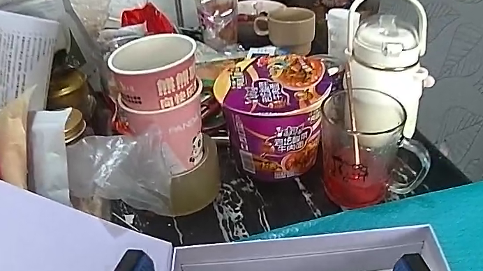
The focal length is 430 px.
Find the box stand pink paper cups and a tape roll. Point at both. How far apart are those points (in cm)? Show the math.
Box stand pink paper cups: pixel (160, 99), depth ≈ 38.0 cm
Tape roll: pixel (195, 186), depth ≈ 45.2 cm
Offset in the image plane ≈ 8.8 cm
Depth offset = 45.2 - 38.0 = 7.2 cm
Straight-line distance = √(offset in the image plane² + depth offset²) = √(8.8² + 7.2²) = 11.4 cm
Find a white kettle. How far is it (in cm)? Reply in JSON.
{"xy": [387, 64], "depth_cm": 45.9}
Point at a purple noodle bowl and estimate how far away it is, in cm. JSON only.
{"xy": [276, 120], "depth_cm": 43.5}
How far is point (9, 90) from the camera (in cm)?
39.5
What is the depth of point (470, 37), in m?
0.688
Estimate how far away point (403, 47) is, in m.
0.443
